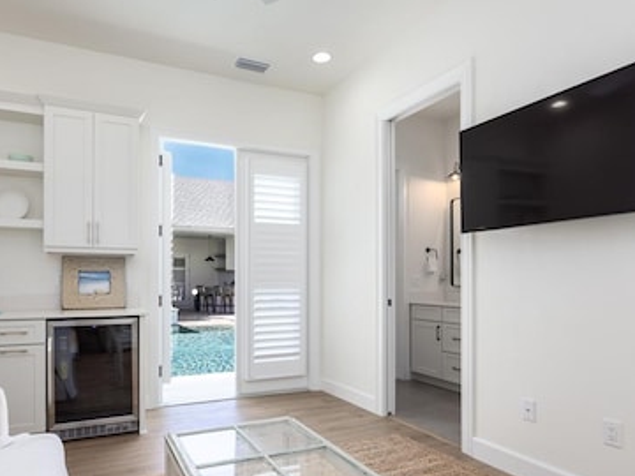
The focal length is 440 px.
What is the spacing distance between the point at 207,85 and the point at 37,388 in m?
2.82

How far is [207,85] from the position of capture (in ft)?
13.1

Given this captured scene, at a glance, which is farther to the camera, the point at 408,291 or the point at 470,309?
the point at 408,291

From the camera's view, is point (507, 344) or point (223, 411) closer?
point (507, 344)

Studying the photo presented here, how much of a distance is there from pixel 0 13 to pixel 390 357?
3.76 metres

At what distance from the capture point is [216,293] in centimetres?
1243

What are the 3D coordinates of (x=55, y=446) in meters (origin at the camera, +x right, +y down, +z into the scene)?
(-0.97, 0.78, 1.47)

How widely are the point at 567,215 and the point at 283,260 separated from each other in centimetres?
248

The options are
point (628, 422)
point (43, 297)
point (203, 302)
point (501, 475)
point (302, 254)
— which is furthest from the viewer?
point (203, 302)

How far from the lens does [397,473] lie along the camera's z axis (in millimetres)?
2390

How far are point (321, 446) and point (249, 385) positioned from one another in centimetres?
231

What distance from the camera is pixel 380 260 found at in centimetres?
363

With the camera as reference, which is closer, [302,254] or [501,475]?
[501,475]

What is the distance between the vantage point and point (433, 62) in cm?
326

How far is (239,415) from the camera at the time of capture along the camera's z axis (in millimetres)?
3353

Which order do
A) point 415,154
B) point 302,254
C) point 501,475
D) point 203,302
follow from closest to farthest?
point 501,475
point 302,254
point 415,154
point 203,302

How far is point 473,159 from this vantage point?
2.79m

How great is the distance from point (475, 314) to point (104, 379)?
8.13 feet

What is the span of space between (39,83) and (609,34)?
359cm

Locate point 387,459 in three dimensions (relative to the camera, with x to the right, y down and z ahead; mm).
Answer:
(397, 1313, 2570)

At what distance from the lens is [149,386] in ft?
11.3

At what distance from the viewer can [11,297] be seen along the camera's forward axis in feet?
9.95

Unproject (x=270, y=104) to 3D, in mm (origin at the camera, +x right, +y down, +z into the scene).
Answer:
(-474, -1238, 4293)
